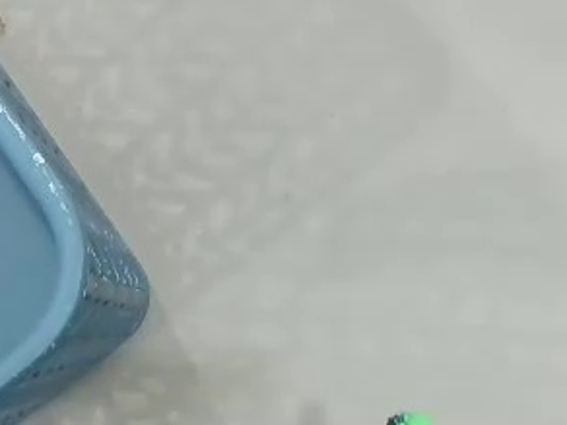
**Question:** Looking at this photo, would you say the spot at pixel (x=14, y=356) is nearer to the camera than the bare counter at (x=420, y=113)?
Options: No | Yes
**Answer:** Yes

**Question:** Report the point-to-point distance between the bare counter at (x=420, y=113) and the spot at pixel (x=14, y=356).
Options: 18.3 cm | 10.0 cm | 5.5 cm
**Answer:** 18.3 cm

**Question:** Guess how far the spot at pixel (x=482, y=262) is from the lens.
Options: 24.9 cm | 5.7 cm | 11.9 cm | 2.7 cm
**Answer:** 24.9 cm

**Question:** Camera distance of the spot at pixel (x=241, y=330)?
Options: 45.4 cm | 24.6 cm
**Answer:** 24.6 cm

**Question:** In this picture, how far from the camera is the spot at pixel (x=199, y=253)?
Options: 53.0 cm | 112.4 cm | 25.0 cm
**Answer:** 25.0 cm

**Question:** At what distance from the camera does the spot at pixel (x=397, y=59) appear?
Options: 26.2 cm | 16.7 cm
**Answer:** 26.2 cm

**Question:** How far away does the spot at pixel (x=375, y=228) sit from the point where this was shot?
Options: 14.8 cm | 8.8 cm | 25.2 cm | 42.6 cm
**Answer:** 25.2 cm

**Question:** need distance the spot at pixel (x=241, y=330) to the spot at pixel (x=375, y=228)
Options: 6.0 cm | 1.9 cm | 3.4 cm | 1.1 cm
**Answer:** 6.0 cm

